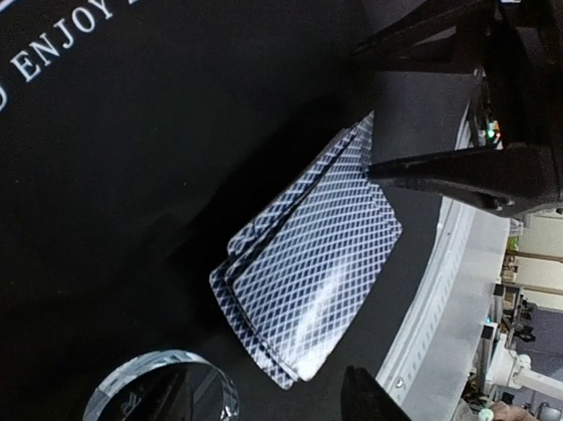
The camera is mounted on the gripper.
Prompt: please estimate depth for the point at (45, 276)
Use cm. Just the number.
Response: 7.2

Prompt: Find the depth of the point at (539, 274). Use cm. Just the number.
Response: 362.8

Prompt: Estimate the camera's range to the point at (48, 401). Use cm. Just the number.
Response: 7.1

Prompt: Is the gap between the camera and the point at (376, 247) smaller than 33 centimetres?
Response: Yes.

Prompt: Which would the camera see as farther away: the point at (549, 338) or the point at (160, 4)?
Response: point at (549, 338)

